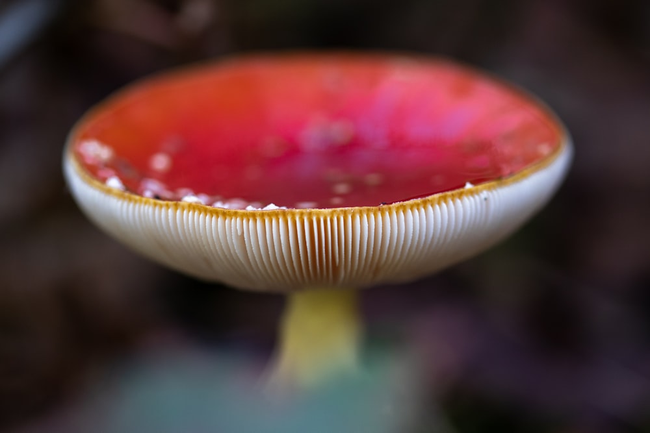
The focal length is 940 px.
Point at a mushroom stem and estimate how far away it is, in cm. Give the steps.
Pixel: (318, 337)
Edges: (296, 386), (340, 290)
Apparent size = √((340 - 296)² + (386 - 290)²) = 106 px
Actual size ≈ 2.2 cm
Distance = focal length × actual size / apparent size = 940 × 2.2 / 106 = 19.5 cm
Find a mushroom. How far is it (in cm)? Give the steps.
Pixel: (317, 178)
Edges: (71, 186), (567, 167)
Apparent size = √((567 - 71)² + (186 - 167)²) = 496 px
Actual size ≈ 9.3 cm
Distance = focal length × actual size / apparent size = 940 × 9.3 / 496 = 17.6 cm
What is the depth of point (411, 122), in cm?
19.2
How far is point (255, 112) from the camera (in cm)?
19.9
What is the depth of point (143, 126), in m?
0.188
